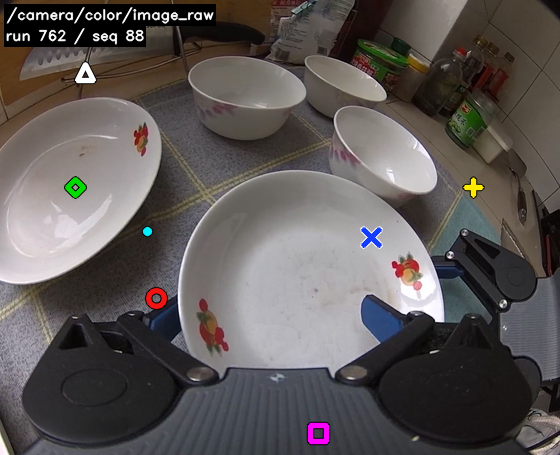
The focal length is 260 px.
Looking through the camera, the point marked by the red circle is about 14.5 cm away.
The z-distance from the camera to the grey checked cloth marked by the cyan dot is 16.4 cm.
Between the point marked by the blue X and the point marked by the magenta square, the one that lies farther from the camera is the point marked by the blue X.
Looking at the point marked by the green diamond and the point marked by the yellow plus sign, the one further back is the point marked by the yellow plus sign.
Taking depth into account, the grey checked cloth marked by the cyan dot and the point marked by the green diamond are 8.0 cm apart.
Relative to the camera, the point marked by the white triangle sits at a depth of 17.0 cm.
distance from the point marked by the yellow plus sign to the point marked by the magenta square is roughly 46.0 cm
